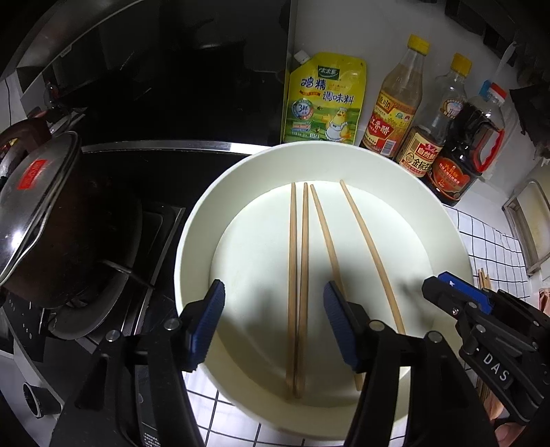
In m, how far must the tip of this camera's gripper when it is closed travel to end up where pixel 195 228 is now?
0.084

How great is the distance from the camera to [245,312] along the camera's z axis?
18.0 centimetres

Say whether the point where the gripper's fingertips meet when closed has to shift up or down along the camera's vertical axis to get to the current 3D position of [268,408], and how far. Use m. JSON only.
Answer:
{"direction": "down", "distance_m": 0.090}

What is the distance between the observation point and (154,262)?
219 millimetres

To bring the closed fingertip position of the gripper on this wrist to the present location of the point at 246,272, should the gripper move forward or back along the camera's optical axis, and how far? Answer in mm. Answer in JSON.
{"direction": "forward", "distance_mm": 69}

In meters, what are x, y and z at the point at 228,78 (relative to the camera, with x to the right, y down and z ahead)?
(-0.064, -0.210, 0.231)

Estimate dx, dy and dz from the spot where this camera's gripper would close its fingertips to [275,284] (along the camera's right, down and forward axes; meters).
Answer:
(0.001, 0.016, 0.065)

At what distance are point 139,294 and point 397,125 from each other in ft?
1.325

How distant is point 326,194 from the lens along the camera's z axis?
10.01 inches

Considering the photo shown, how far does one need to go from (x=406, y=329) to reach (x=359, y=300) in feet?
0.223

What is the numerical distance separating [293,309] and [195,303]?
0.113 meters

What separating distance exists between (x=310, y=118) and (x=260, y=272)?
25.7cm

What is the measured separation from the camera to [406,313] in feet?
0.597

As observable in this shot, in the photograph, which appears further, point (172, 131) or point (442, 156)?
point (172, 131)

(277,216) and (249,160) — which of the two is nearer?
(249,160)

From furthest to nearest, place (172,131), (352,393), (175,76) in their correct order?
(172,131) > (175,76) > (352,393)

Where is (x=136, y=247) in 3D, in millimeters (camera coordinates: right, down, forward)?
(-141, 17, 181)

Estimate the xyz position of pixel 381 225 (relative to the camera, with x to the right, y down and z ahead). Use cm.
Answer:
(13.3, -0.6, 23.7)

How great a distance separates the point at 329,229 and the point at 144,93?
36.8 cm

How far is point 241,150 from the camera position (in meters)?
0.327

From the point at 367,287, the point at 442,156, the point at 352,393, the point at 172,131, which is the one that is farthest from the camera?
the point at 172,131

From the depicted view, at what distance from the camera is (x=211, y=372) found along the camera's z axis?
0.346ft

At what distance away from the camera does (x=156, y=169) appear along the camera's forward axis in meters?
0.310

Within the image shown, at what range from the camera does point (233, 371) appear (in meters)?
0.137

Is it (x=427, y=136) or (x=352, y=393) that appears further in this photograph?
(x=427, y=136)

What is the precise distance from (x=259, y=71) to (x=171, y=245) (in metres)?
0.249

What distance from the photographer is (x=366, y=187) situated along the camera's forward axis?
0.257m
